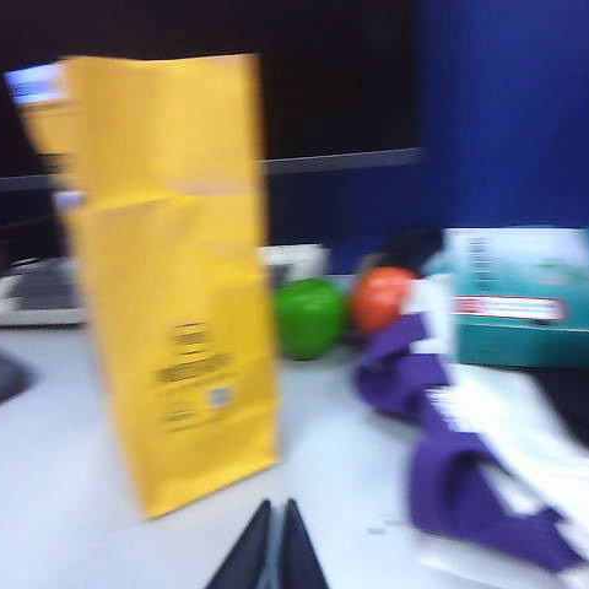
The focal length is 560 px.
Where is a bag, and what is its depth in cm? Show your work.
Position in the image: (174, 270)
Opposite edges: (155, 61), (183, 503)
Apparent size = √((183 − 155)² + (503 − 61)²) = 443 px
Physical size ≈ 27.7 cm
Distance from the camera = focal length × physical size / apparent size = 560 × 27.7 / 443 = 35.0 cm
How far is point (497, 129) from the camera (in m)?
0.655
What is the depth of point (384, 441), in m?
0.428
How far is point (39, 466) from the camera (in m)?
0.439
